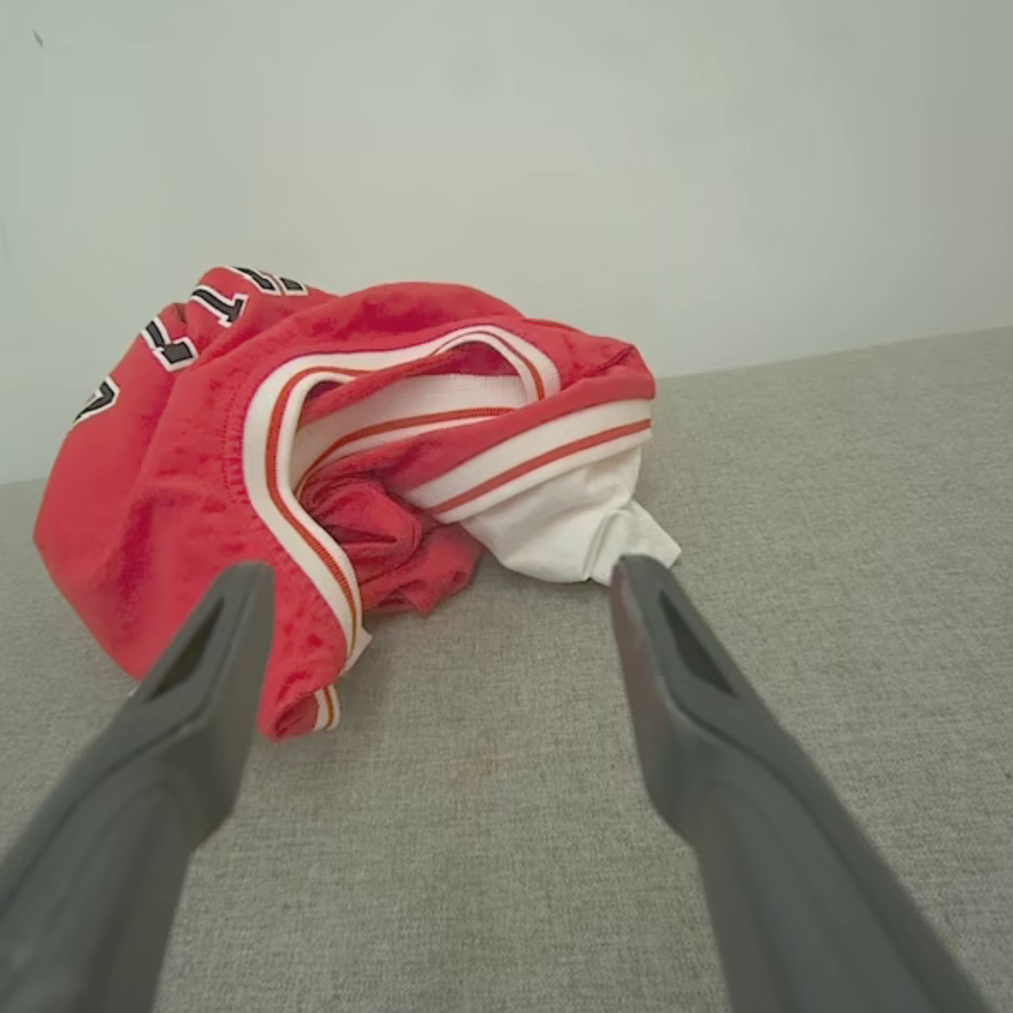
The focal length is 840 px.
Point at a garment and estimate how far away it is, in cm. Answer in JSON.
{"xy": [375, 430], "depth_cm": 28.3}
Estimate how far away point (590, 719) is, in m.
0.241
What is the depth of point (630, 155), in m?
0.553
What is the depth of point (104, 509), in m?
0.253
